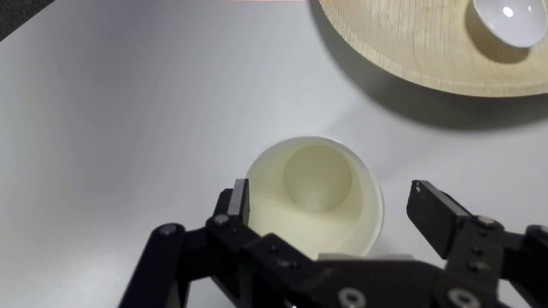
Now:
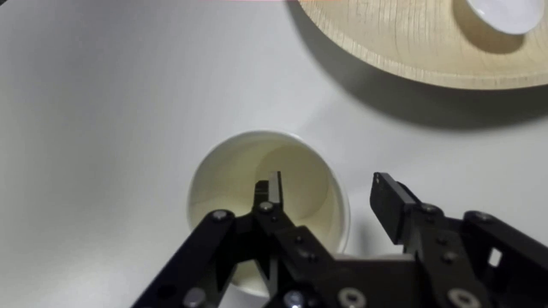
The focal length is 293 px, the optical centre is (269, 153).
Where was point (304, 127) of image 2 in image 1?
[327, 128]
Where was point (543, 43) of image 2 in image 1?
[546, 54]
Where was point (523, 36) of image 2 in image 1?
[528, 48]
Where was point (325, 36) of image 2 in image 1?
[347, 45]
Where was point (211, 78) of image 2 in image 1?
[241, 82]
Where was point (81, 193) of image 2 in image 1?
[118, 189]
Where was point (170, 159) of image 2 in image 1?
[202, 157]
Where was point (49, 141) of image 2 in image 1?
[85, 141]
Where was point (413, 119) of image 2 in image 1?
[427, 120]
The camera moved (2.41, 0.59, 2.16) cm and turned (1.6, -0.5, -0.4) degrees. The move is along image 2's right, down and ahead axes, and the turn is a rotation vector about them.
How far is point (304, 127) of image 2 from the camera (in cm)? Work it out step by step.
Match in image 1: (327, 128)
Lens distortion: small
With the camera's turn undone = (327, 128) rotated by (-1.6, 0.5, 0.4) degrees = (330, 137)
Disparity in x = 330 - 304 = 26 px
Pixels from centre = 330 - 269 = 61 px
Depth = (focal length * move right - pixels from centre * move ahead) / disparity = (293 * 2.41 - 61 * 2.16) / 26 = (706.13 - 131.76) / 26 = 574.37 / 26 = 22.1 cm
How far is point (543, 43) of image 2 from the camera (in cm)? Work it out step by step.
Match in image 1: (546, 54)
Lens distortion: small
With the camera's turn undone = (546, 54) rotated by (-1.6, 0.5, 0.4) degrees = (549, 64)
Disparity in y = 64 - 43 = 21 px
Pixels from centre = 64 - 153 = -89 px
Depth = (focal length * move down - pixels from centre * move ahead) / disparity = (293 * 0.59 - (-89) * 2.16) / 21 = (172.87 - (-192.24)) / 21 = 365.11 / 21 = 17.4 cm
